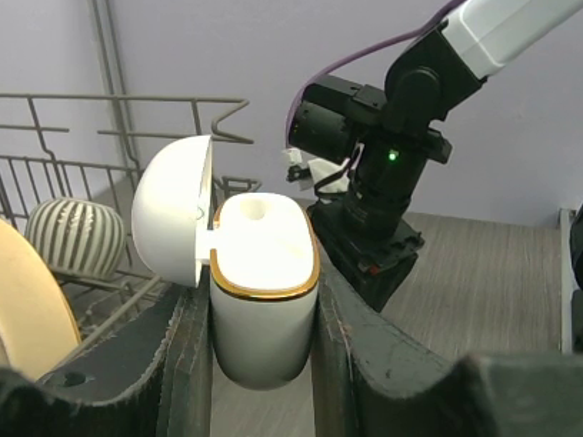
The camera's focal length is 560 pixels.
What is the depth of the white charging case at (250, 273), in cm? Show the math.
Actual size ≈ 5.4 cm
Edges: (161, 151), (308, 352)
Size in pixels = √((308 - 161)² + (352 - 151)²) = 249 px
Distance from the camera = focal length · actual size / size in pixels = 560 · 5.4 / 249 = 12.1 cm
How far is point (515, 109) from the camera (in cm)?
74.0
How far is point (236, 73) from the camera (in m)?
0.89
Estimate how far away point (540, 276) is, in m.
0.64
